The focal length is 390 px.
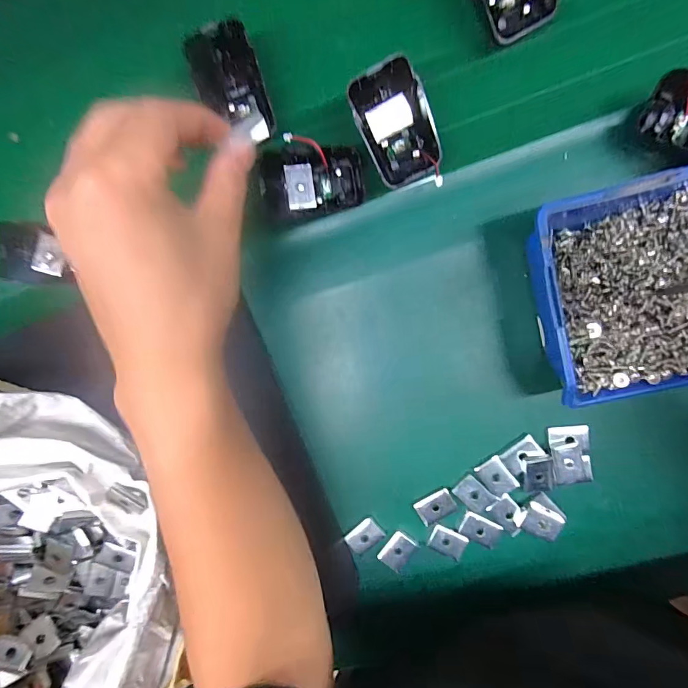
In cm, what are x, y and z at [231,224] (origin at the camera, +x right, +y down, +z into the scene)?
(-5.4, -5.7, 18.6)

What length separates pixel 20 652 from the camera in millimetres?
300

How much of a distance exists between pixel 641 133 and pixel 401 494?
0.30 m

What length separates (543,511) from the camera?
11.13 inches

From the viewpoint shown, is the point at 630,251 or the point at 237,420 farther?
the point at 630,251

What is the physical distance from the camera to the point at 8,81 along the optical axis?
77.7 centimetres

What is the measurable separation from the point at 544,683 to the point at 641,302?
0.22m

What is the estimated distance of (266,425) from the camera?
0.29 meters

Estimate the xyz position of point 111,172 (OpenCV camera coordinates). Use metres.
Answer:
(-0.086, -0.064, 0.144)

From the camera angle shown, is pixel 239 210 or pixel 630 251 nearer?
pixel 239 210

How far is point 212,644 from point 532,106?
39.7cm

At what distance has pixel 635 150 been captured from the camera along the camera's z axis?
0.26 m

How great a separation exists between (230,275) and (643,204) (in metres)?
0.25

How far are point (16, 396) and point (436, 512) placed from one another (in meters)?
0.31

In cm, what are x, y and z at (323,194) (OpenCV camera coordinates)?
(-1.5, -10.6, 27.7)

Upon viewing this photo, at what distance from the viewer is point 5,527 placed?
28.6 centimetres

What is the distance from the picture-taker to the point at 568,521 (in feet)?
0.95

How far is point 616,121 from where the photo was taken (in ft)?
0.84

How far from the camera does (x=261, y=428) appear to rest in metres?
0.29

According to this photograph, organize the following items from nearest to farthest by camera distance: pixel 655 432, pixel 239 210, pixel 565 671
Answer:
pixel 239 210 < pixel 565 671 < pixel 655 432

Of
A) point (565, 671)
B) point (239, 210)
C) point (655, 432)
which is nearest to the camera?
point (239, 210)

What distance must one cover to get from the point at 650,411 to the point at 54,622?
48.8cm

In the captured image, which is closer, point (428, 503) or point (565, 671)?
point (565, 671)
